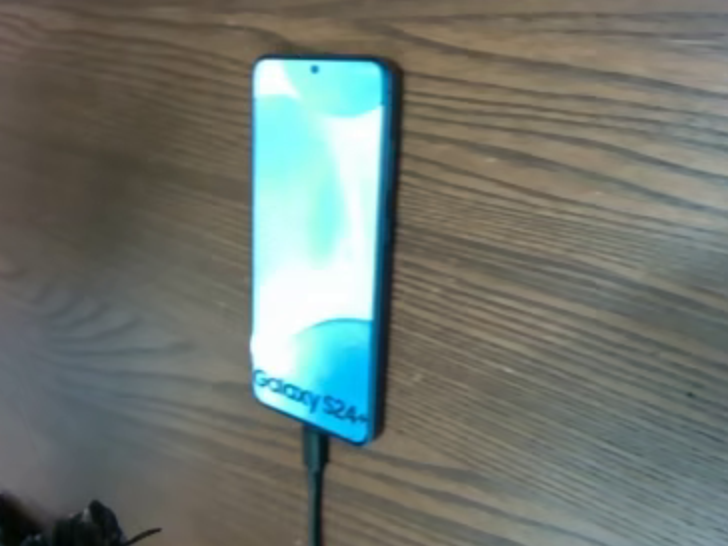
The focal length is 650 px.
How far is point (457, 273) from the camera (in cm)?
24.5
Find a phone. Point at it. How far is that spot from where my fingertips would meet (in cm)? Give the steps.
Where the fingertips would meet: at (460, 545), depth ~ 9.5 cm
Phone: at (319, 251), depth ~ 26.8 cm
Forward = object depth - fingertip depth = 26.8 - 9.5 = 17.3 cm
Right of the fingertips ~ -5.9 cm
Down from the fingertips ~ -5.8 cm
Distance = sqrt(forward**2 + right**2 + down**2) = sqrt(17.3**2 + (-5.9)**2 + (-5.8)**2) = 19.2 cm
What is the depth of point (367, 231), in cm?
25.3
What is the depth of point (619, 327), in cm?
21.5
